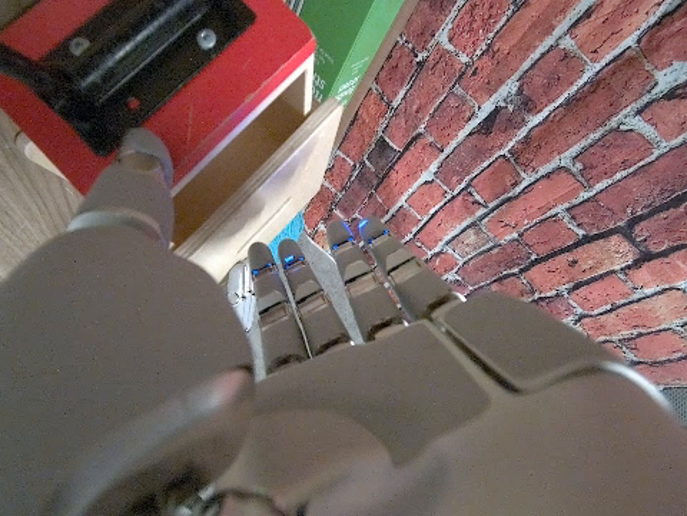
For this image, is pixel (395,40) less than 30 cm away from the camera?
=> Nope
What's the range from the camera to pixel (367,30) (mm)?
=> About 250 mm
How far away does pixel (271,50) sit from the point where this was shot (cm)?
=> About 13.4 cm
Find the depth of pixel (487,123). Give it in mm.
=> About 602 mm
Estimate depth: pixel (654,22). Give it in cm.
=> About 42.9 cm
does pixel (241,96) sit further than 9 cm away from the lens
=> Yep
